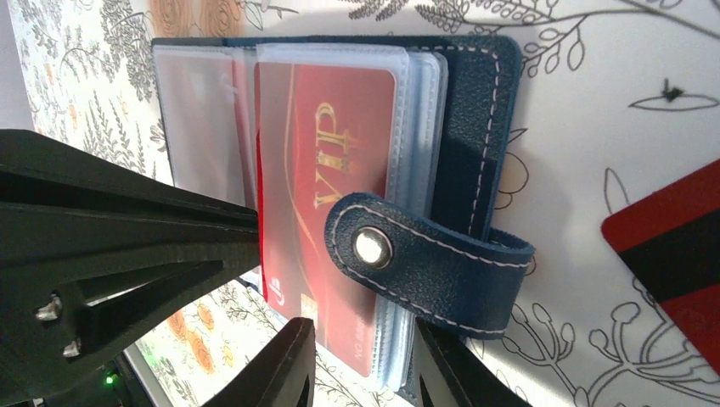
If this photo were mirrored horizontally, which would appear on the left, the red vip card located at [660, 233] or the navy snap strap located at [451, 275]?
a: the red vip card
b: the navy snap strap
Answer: a
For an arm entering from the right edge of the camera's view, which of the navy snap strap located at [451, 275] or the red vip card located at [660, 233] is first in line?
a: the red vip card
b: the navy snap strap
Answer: a
